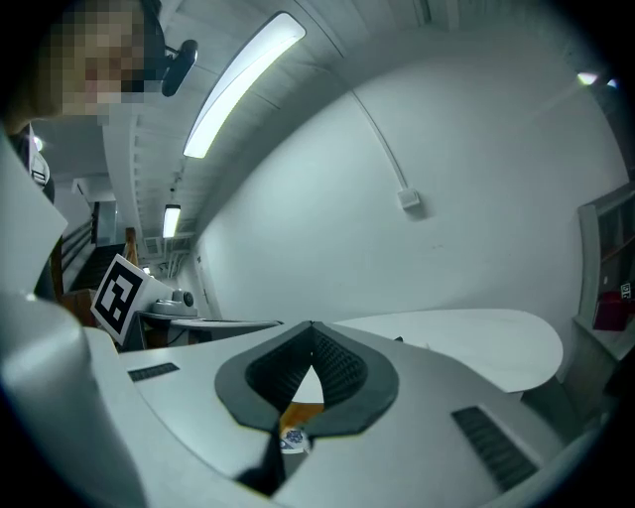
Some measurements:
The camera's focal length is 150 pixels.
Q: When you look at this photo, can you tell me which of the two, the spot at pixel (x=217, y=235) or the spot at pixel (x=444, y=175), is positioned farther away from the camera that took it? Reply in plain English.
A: Comparing the spot at pixel (x=444, y=175) and the spot at pixel (x=217, y=235), the more distant object is the spot at pixel (x=217, y=235).
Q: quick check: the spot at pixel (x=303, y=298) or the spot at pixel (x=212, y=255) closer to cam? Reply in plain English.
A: Of the spot at pixel (x=303, y=298) and the spot at pixel (x=212, y=255), the one in front from the camera's view is the spot at pixel (x=303, y=298).
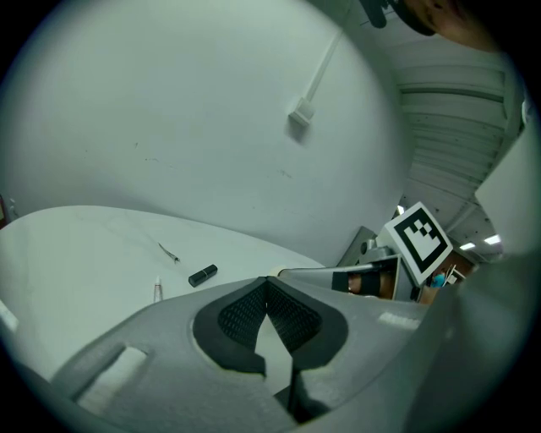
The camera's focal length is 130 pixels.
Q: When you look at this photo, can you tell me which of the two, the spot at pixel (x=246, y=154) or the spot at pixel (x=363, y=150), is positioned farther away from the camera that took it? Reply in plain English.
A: Comparing the spot at pixel (x=363, y=150) and the spot at pixel (x=246, y=154), the more distant object is the spot at pixel (x=363, y=150).
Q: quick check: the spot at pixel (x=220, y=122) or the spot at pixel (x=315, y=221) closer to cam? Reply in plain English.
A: Of the spot at pixel (x=220, y=122) and the spot at pixel (x=315, y=221), the one in front from the camera's view is the spot at pixel (x=220, y=122).
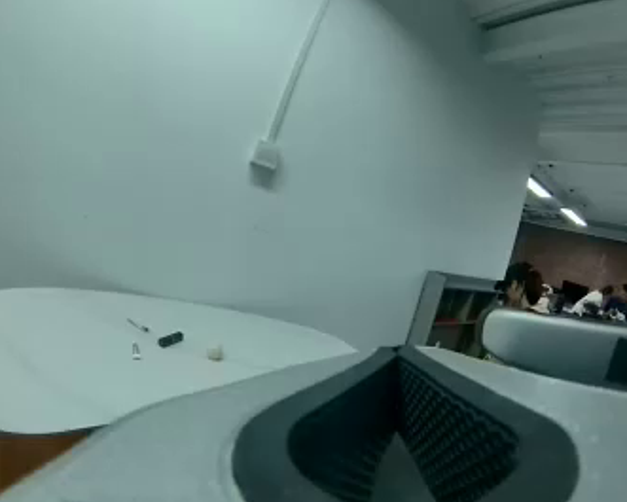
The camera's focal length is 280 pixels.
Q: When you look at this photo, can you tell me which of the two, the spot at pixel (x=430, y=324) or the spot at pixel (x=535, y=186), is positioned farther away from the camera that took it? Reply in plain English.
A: Comparing the spot at pixel (x=535, y=186) and the spot at pixel (x=430, y=324), the more distant object is the spot at pixel (x=535, y=186).
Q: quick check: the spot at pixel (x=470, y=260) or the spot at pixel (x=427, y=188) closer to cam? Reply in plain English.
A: Of the spot at pixel (x=470, y=260) and the spot at pixel (x=427, y=188), the one in front from the camera's view is the spot at pixel (x=427, y=188).
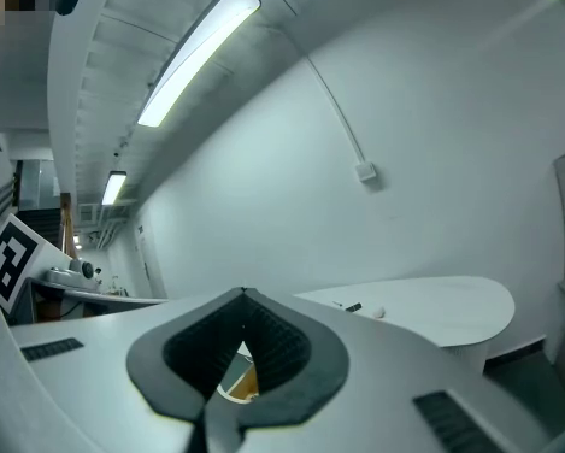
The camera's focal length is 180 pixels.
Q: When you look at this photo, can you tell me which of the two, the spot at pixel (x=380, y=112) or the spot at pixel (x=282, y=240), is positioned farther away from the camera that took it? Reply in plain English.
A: Comparing the spot at pixel (x=282, y=240) and the spot at pixel (x=380, y=112), the more distant object is the spot at pixel (x=282, y=240).
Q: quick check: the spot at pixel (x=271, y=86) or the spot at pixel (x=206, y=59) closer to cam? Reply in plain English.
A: Of the spot at pixel (x=271, y=86) and the spot at pixel (x=206, y=59), the one in front from the camera's view is the spot at pixel (x=206, y=59).
